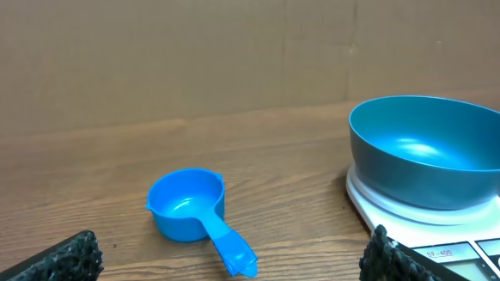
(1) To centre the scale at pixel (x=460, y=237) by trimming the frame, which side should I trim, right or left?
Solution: left
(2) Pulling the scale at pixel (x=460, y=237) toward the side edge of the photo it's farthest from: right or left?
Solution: left
